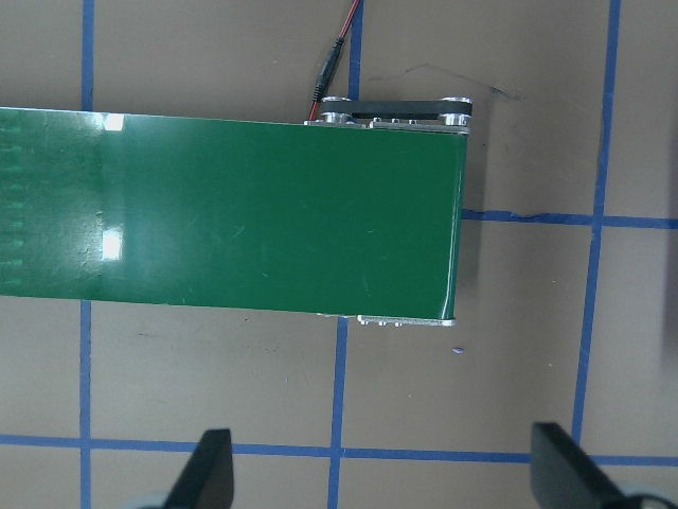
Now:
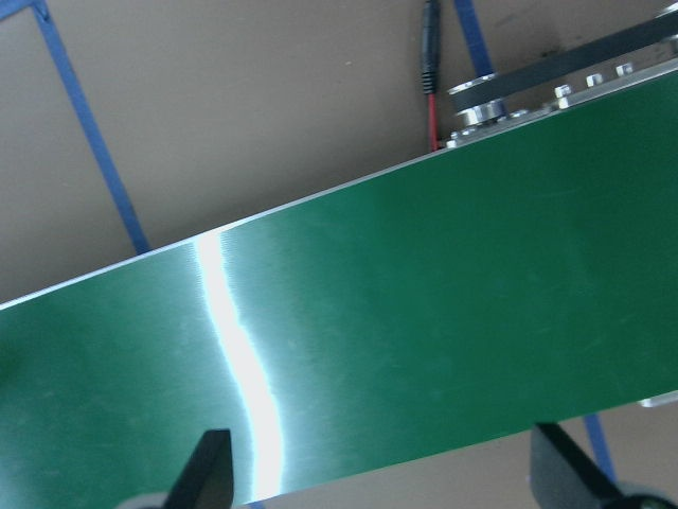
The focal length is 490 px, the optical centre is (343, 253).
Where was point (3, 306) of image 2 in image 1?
out of view
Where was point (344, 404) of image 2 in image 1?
[183, 257]
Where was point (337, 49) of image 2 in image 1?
[271, 50]
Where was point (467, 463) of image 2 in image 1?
[254, 358]
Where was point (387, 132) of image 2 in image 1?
[283, 113]
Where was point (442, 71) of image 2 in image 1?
[328, 90]
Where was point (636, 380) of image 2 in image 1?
[363, 302]
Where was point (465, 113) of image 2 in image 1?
[326, 115]
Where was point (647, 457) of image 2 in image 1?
[373, 393]
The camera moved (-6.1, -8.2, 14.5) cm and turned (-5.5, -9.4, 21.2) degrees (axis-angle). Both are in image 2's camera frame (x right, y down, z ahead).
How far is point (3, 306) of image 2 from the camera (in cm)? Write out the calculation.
Same point in image 1: out of view, so can't triangulate
Depth ≈ 26.7 cm
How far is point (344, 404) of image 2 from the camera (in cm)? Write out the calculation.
Same point in image 1: (183, 257)
Lens distortion: small
Without the rotation = (183, 257) rotated by (5.5, 9.4, -21.2) degrees = (270, 253)
Disparity in y = 253 − 404 = -151 px
Pixels from centre = 253 − 253 = 0 px
Depth = (focal length × move down − pixels from centre × move ahead) / disparity = (490 × (-8.2) − 0 × 14.5) / (-151) = (-4018 − 0) / (-151) = -4018 / (-151) = 26.6 cm
